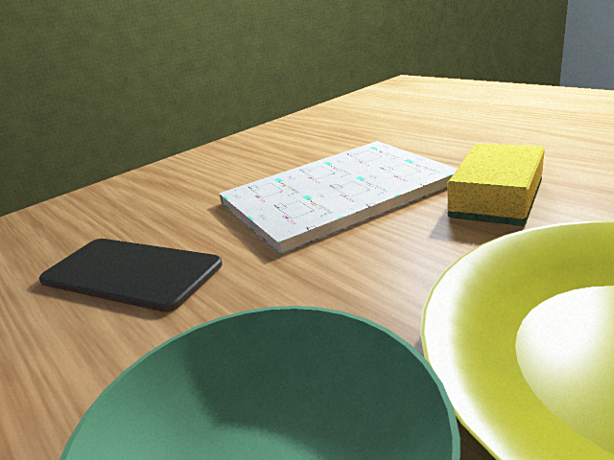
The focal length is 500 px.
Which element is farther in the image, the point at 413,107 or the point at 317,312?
the point at 413,107

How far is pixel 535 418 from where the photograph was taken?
251 millimetres

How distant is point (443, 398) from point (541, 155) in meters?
0.329

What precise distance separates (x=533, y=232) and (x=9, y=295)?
1.460ft

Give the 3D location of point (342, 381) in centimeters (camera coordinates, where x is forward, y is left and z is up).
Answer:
(28.2, -2.0, -8.6)

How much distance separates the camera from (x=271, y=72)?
2.562 meters

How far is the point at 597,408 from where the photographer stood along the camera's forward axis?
0.256 meters

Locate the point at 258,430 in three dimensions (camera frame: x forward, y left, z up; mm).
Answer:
(272, 26, -109)

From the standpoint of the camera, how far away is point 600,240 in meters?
0.365

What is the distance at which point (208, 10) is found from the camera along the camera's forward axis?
7.629 ft

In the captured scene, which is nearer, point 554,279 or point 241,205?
point 554,279

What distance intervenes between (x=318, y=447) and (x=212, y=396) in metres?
0.070

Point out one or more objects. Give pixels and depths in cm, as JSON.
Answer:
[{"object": "sponge", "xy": [496, 183], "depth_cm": 43.0}, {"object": "book", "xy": [334, 194], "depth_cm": 51.3}, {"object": "phone", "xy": [133, 273], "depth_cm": 43.4}]

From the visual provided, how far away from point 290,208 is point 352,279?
129 mm

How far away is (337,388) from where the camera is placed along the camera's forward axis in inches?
11.09

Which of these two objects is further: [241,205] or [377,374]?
[241,205]

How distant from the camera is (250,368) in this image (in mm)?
298

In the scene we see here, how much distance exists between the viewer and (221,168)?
669 millimetres
